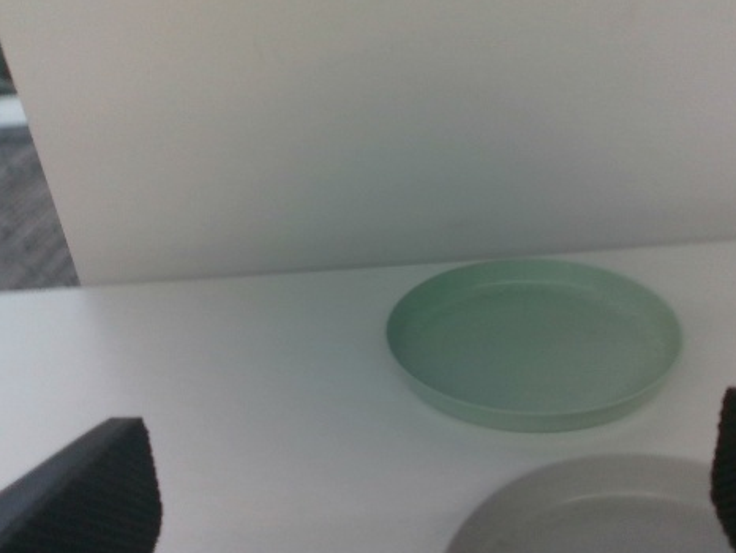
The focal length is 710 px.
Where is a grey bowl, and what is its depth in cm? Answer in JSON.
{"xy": [593, 519], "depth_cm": 34.3}
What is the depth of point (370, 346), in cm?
48.7
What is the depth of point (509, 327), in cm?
50.1
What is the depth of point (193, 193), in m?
0.60
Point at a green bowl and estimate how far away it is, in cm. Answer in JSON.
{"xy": [534, 340], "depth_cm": 48.6}
